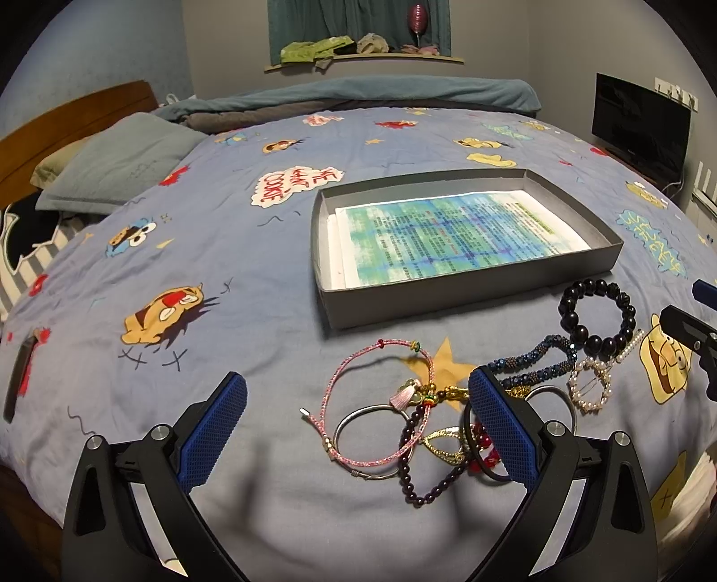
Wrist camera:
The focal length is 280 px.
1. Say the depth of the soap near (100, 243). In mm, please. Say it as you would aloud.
Not found.
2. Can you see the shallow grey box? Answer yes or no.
Yes.
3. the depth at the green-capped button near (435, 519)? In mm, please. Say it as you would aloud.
Not in this picture.
